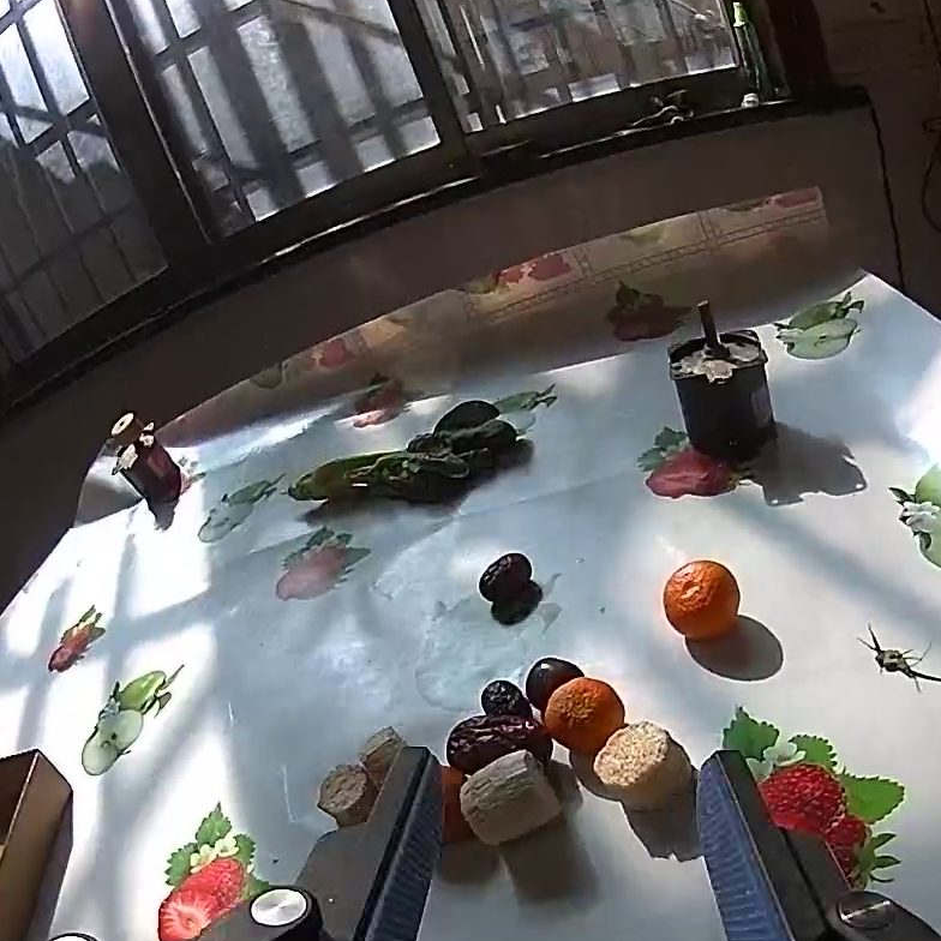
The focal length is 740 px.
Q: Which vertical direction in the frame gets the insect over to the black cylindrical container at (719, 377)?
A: up
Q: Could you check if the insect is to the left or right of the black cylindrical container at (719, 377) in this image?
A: right
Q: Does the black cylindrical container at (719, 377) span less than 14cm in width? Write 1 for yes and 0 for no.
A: 1
